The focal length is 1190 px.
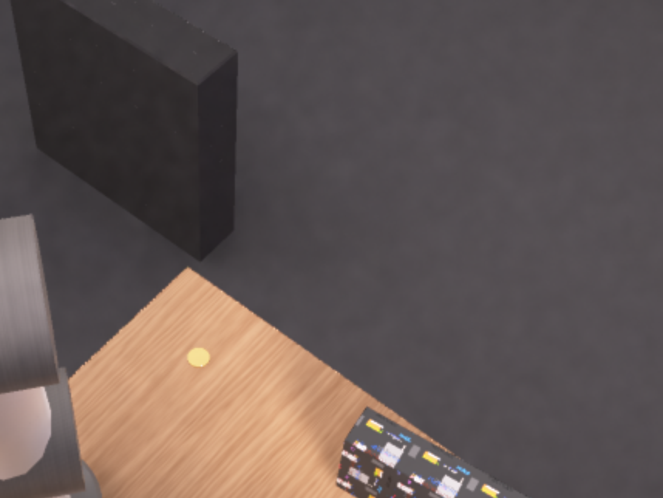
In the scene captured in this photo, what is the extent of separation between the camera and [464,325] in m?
2.351

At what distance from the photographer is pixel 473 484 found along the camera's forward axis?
1.031 m

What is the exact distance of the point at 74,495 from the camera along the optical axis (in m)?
1.054

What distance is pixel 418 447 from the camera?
1047 millimetres

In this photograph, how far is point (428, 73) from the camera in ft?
9.022

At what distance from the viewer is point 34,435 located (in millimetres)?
841

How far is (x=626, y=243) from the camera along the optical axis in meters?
2.502

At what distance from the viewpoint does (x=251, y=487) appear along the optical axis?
1112 mm
